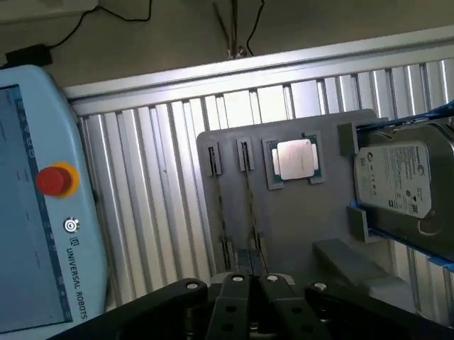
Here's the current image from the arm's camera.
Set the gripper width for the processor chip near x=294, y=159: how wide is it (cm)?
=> 5.1 centimetres
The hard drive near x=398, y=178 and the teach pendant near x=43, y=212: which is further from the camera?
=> The teach pendant
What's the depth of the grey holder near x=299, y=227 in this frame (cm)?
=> 32.4 centimetres
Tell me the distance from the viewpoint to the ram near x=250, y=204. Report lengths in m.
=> 0.322 metres
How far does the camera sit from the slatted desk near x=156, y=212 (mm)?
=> 339 millimetres
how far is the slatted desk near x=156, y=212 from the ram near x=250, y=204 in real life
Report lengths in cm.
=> 11.5 centimetres
